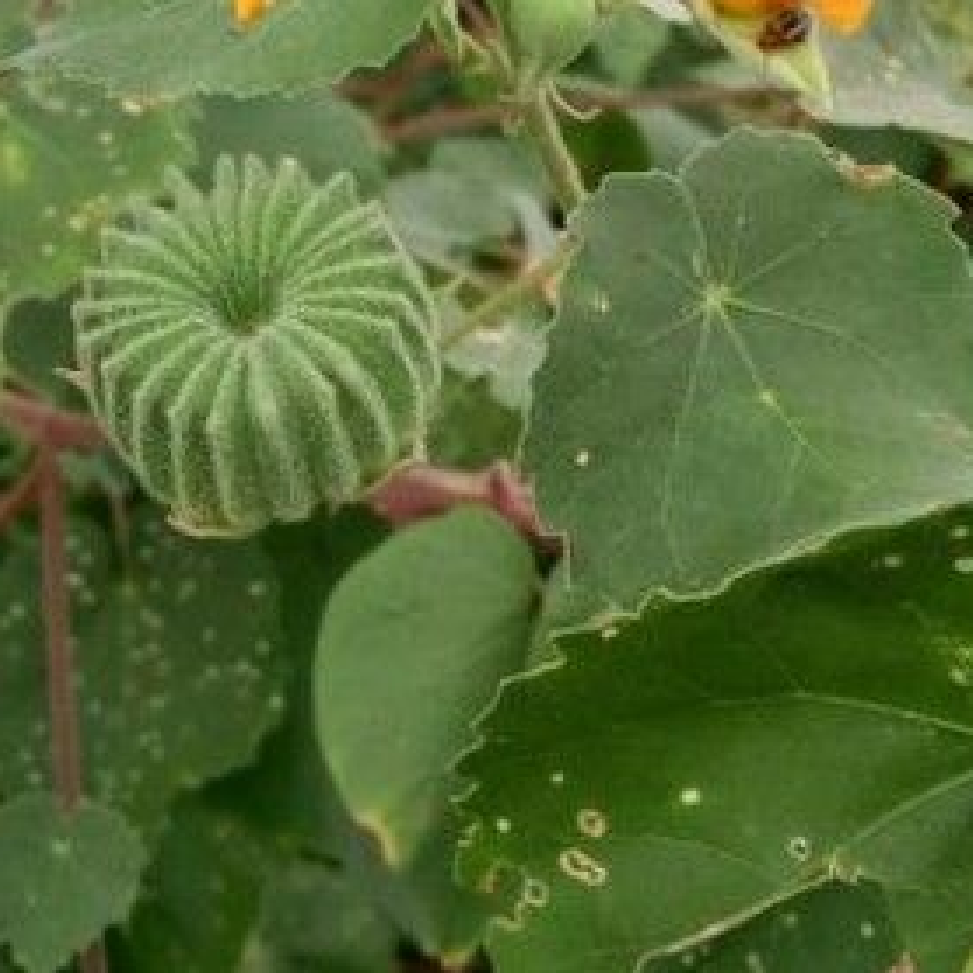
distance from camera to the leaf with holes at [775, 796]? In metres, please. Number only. 0.202
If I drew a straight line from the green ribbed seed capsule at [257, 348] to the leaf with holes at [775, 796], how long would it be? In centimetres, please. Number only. 4.0
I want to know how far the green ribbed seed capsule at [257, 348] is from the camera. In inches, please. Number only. 7.8
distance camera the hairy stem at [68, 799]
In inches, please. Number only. 9.6
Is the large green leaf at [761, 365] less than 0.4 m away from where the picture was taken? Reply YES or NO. YES
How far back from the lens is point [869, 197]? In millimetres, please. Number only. 205
